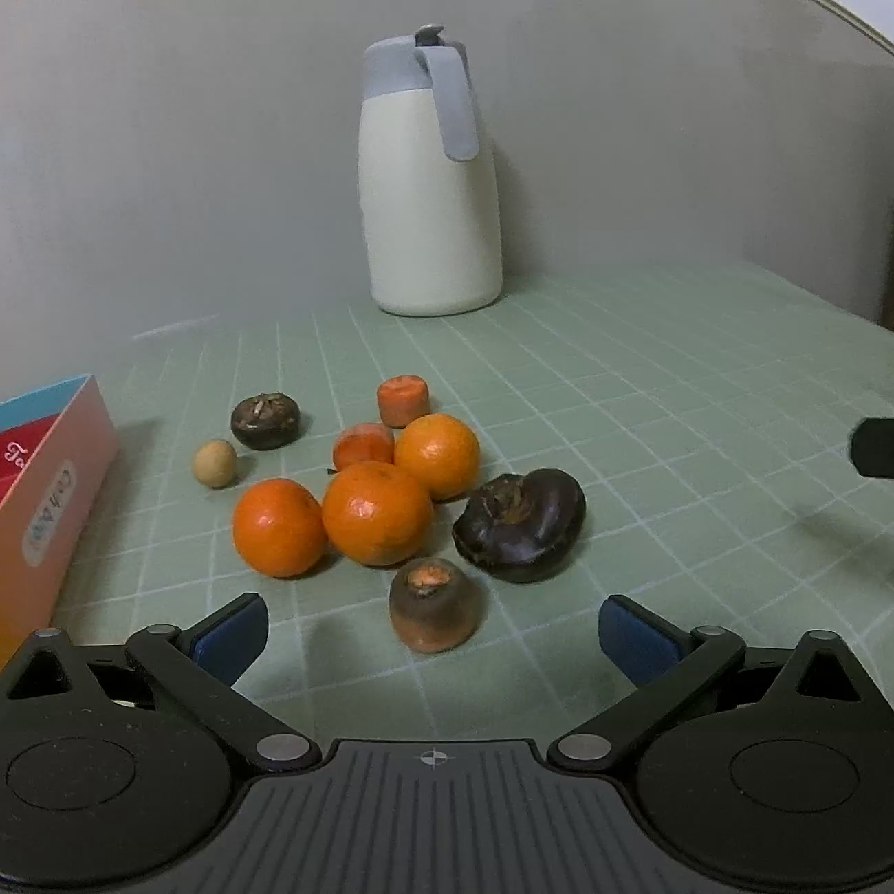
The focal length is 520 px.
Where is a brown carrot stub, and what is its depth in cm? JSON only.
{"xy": [401, 395], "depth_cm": 28.6}
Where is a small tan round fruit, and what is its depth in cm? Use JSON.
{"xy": [214, 461], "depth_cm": 25.2}
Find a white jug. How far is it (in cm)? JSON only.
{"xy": [425, 153], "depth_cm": 36.5}
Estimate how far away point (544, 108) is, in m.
0.471
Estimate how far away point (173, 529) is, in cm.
23.8
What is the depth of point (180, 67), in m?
0.358
